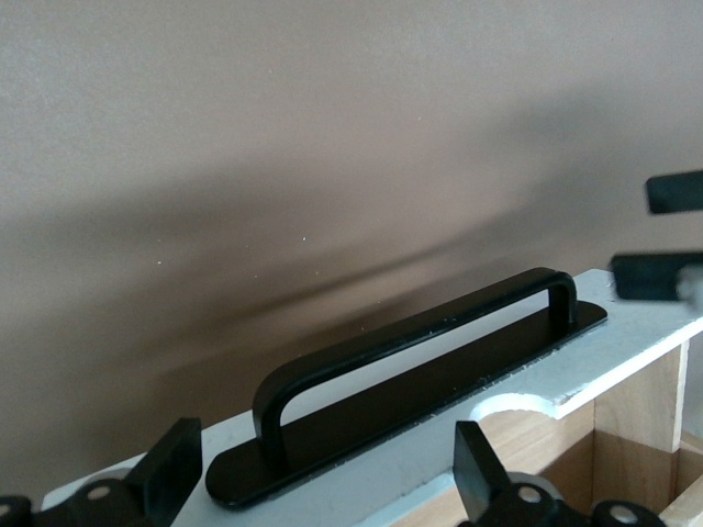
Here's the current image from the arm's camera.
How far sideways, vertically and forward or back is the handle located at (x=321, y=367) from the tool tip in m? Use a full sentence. In the end effector's own frame, reaching the handle located at (x=321, y=367) takes a move of 0.003 m to the left, 0.023 m up and 0.006 m forward.
